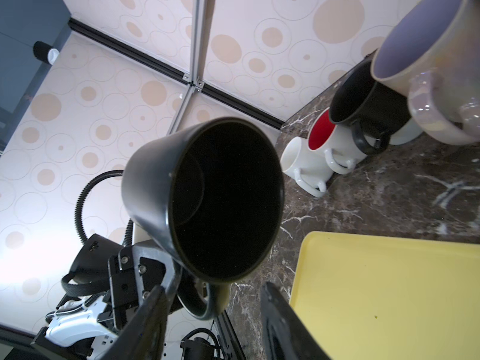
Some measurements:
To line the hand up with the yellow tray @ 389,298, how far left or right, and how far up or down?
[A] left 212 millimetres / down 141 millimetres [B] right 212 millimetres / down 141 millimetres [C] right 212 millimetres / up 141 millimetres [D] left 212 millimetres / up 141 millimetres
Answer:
[B]
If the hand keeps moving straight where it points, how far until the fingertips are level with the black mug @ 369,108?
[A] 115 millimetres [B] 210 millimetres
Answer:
[B]
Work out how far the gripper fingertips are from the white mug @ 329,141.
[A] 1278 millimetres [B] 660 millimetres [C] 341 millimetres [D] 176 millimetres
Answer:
[C]
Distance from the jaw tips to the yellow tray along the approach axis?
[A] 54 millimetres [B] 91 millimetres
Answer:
[B]
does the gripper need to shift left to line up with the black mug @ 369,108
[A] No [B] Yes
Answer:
[A]
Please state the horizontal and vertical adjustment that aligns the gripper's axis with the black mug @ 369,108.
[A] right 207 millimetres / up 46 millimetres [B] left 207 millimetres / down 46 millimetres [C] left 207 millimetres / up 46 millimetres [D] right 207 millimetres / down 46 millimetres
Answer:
[A]
